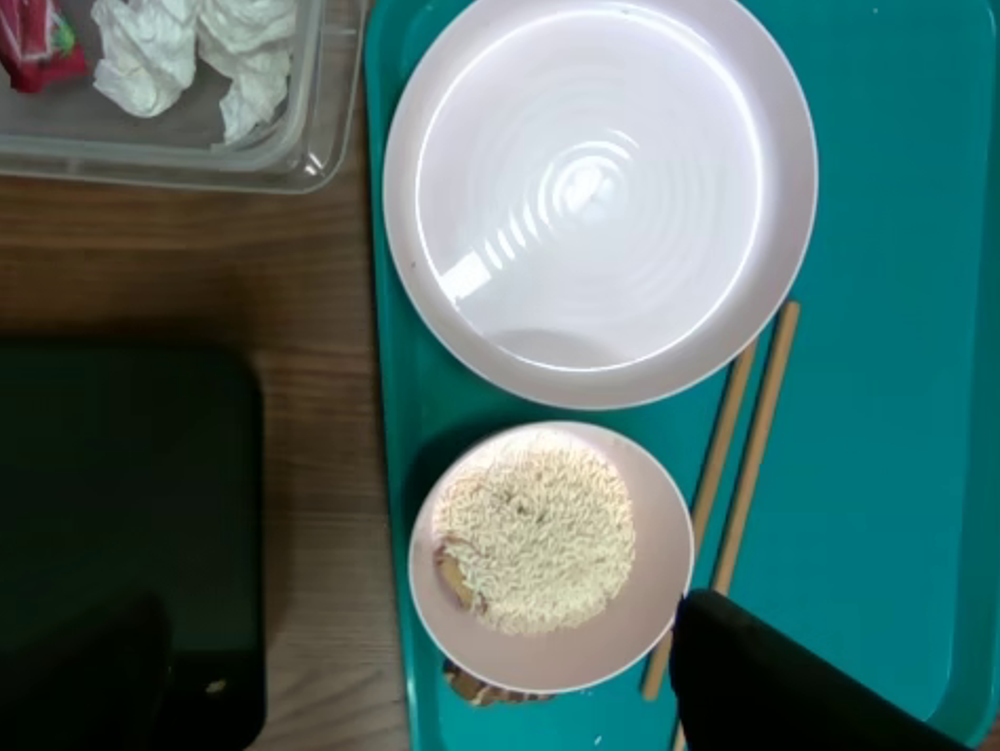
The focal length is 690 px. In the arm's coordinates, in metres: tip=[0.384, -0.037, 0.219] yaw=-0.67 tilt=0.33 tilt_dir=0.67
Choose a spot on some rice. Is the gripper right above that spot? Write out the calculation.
Rice: pixel (532, 526)
Where the gripper would land: (384, 387)
Gap right in the picture ≈ 0.067 m
Gap up in the picture ≈ -0.063 m
Picture right, in the arm's axes = (cos(yaw), sin(yaw)) = (cos(-0.67), sin(-0.67)) = (0.784, -0.621)
Picture up, in the arm's axes = (-sin(yaw), cos(yaw)) = (0.621, 0.784)
Move = gap right · picture right + gap up · picture up = 0.067 · (0.784, -0.621) + (-0.063) · (0.621, 0.784) = (0.013, -0.091) m
Goal = tip + move = (0.384, -0.037) + (0.013, -0.091) = (0.397, -0.128) m
Distance to move = √(0.013² + (-0.091)²) = 0.092 m
Lined up (within 0.02 m)? 0.092 ≥ 0.02, so no
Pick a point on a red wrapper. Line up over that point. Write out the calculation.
Red wrapper: pixel (30, 53)
Where the gripper would land: (384, 387)
Gap right in the picture ≈ -0.134 m
Gap up in the picture ≈ 0.130 m
Picture right, in the arm's axes = (cos(yaw), sin(yaw)) = (cos(-0.67), sin(-0.67)) = (0.784, -0.621)
Picture up, in the arm's axes = (-sin(yaw), cos(yaw)) = (0.621, 0.784)
Move = gap right · picture right + gap up · picture up = -0.134 · (0.784, -0.621) + 0.130 · (0.621, 0.784) = (-0.024, 0.185) m
Goal = tip + move = (0.384, -0.037) + (-0.024, 0.185) = (0.360, 0.148) m
Distance to move = √((-0.024)² + 0.185²) = 0.187 m
Lined up to begin with (within 0.02 m)? 0.187 ≥ 0.02, so no
